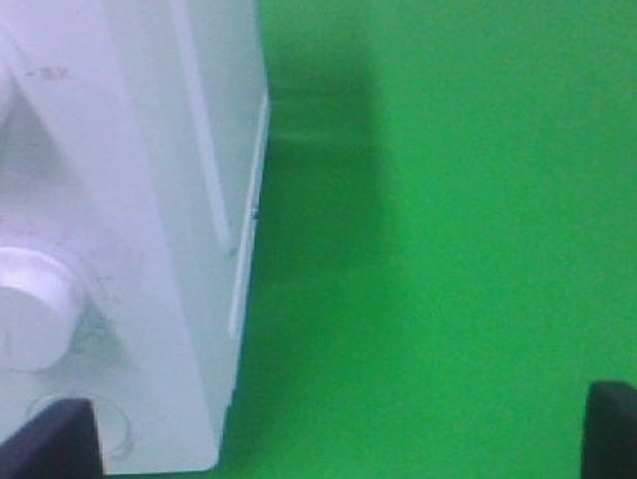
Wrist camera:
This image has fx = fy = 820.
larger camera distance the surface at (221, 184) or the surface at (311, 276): the surface at (311, 276)
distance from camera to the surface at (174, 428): 29.6 cm
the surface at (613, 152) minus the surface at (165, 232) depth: 28.1 cm
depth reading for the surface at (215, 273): 32.5 cm
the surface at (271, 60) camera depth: 64.7 cm
